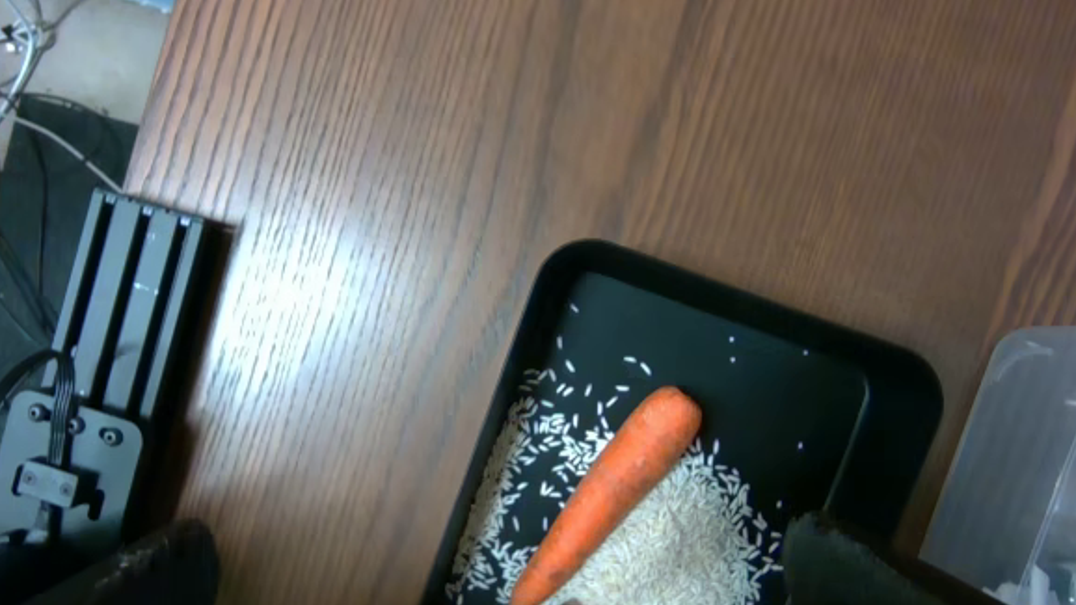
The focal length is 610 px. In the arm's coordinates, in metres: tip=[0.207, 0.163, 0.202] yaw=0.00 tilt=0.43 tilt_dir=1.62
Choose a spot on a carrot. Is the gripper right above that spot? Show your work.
Carrot: at (639, 457)
Where the gripper would land: (506, 393)
Error right in the image ≈ 0.062 m
Error up in the image ≈ -0.028 m
Image right, in the arm's axes = (cos(yaw), sin(yaw)) = (cos(0.00), sin(0.00)) = (1.000, 0.000)
Image up, in the arm's axes = (-sin(yaw), cos(yaw)) = (0.000, 1.000)
Move = error right × image right + error up × image up = 0.062 × (1.000, 0.000) + (-0.028) × (0.000, 1.000) = (0.062, -0.028) m
Goal = tip + move = (0.207, 0.163) + (0.062, -0.028) = (0.269, 0.135) m
Length of the move = √(0.062² + (-0.028)²) = 0.068 m
Lined up (within 0.02 m)? 0.068 ≥ 0.02, so no
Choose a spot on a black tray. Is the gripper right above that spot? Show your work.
Black tray: at (821, 401)
Where the gripper would land: (506, 393)
Error right in the image ≈ 0.156 m
Error up in the image ≈ -0.003 m
Image right, in the arm's axes = (cos(yaw), sin(yaw)) = (cos(0.00), sin(0.00)) = (1.000, 0.000)
Image up, in the arm's axes = (-sin(yaw), cos(yaw)) = (0.000, 1.000)
Move = error right × image right + error up × image up = 0.156 × (1.000, 0.000) + (-0.003) × (0.000, 1.000) = (0.156, -0.003) m
Goal = tip + move = (0.207, 0.163) + (0.156, -0.003) = (0.363, 0.160) m
Length of the move = √(0.156² + (-0.003)²) = 0.156 m
Lined up (within 0.02 m)? 0.156 ≥ 0.02, so no
